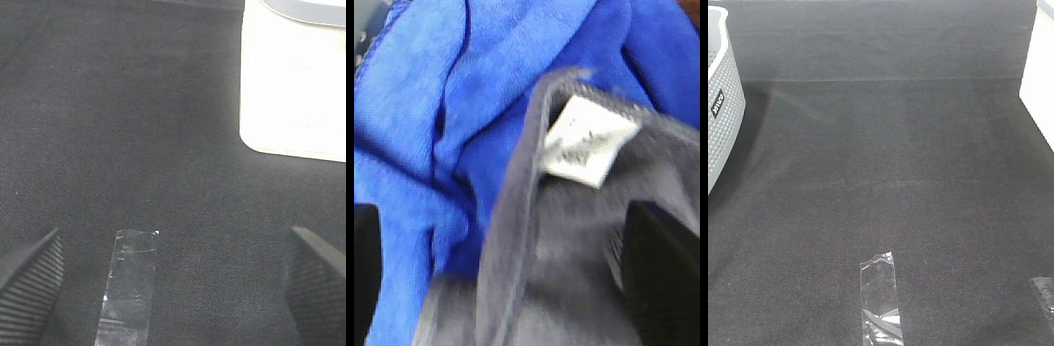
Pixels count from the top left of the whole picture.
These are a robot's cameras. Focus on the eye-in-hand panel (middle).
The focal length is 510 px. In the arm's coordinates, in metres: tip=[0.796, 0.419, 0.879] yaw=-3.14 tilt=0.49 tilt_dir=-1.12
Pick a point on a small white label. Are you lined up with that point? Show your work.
Small white label: at (585, 144)
Spot straight below the gripper: (524, 217)
Error right in the picture ≈ 0.018 m
Error up in the picture ≈ 0.023 m
Picture right, in the arm's axes = (cos(yaw), sin(yaw)) = (cos(-3.14), sin(-3.14)) = (-1.000, -0.002)
Picture up, in the arm's axes = (-sin(yaw), cos(yaw)) = (0.002, -1.000)
Move = error right × picture right + error up × picture up = 0.018 × (-1.000, -0.002) + 0.023 × (0.002, -1.000) = (-0.018, -0.023) m
Target = tip + move = (0.796, 0.419) + (-0.018, -0.023) = (0.778, 0.396) m
Distance to move = √((-0.018)² + (-0.023)²) = 0.029 m
Lined up (within 0.02 m)? 0.029 ≥ 0.02, so no
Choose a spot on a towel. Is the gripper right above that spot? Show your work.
Towel: at (585, 252)
Spot straight below the gripper: (524, 217)
Error right in the picture ≈ 0.018 m
Error up in the picture ≈ -0.012 m
Picture right, in the arm's axes = (cos(yaw), sin(yaw)) = (cos(-3.14), sin(-3.14)) = (-1.000, -0.002)
Picture up, in the arm's axes = (-sin(yaw), cos(yaw)) = (0.002, -1.000)
Move = error right × picture right + error up × picture up = 0.018 × (-1.000, -0.002) + (-0.012) × (0.002, -1.000) = (-0.018, 0.012) m
Target = tip + move = (0.796, 0.419) + (-0.018, 0.012) = (0.778, 0.431) m
Distance to move = √((-0.018)² + 0.012²) = 0.022 m
Lined up (within 0.02 m)? 0.022 ≥ 0.02, so no
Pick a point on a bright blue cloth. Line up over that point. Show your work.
Bright blue cloth: at (513, 55)
Spot straight below the gripper: (524, 217)
Error right in the picture ≈ -0.010 m
Error up in the picture ≈ 0.056 m
Picture right, in the arm's axes = (cos(yaw), sin(yaw)) = (cos(-3.14), sin(-3.14)) = (-1.000, -0.002)
Picture up, in the arm's axes = (-sin(yaw), cos(yaw)) = (0.002, -1.000)
Move = error right × picture right + error up × picture up = -0.010 × (-1.000, -0.002) + 0.056 × (0.002, -1.000) = (0.010, -0.056) m
Target = tip + move = (0.796, 0.419) + (0.010, -0.056) = (0.806, 0.363) m
Distance to move = √(0.010² + (-0.056)²) = 0.057 m
Lined up to begin with (within 0.02 m)? 0.057 ≥ 0.02, so no
